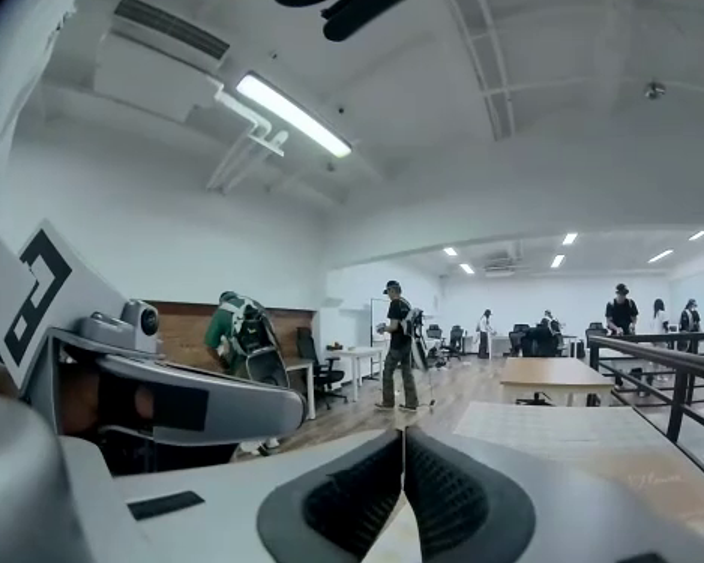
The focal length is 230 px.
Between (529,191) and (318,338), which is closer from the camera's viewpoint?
(529,191)

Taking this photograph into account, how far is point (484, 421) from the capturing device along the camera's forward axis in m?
0.796

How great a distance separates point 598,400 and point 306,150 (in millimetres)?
3867

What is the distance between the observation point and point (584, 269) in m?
3.384

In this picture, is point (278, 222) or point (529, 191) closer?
point (529, 191)

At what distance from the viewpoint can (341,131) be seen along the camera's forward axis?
2.594 m

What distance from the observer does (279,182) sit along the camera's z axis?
11.132 ft

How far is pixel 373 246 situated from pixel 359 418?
98.41 inches

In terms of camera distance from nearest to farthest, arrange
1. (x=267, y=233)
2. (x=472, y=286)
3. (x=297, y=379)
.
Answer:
(x=297, y=379), (x=267, y=233), (x=472, y=286)

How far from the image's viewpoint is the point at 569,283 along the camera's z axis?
11.737ft

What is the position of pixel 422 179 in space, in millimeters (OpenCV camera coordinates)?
(923, -1450, 2985)

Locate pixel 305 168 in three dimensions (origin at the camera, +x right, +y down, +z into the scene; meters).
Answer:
(-0.684, -1.575, 3.157)

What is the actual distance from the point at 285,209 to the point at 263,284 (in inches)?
51.88

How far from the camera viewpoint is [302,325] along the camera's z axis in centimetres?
357.4

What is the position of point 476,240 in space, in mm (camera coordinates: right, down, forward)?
(1442, -523, 2427)

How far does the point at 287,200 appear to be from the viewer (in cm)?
381.1

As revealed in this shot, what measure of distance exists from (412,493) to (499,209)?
9.478 ft

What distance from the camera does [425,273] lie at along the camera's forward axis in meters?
5.270

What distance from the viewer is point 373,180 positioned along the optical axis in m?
3.389

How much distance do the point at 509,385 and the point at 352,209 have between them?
3.364 metres

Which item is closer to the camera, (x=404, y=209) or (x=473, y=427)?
(x=473, y=427)

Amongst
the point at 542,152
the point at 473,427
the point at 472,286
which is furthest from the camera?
the point at 472,286

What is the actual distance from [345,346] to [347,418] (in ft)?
4.495
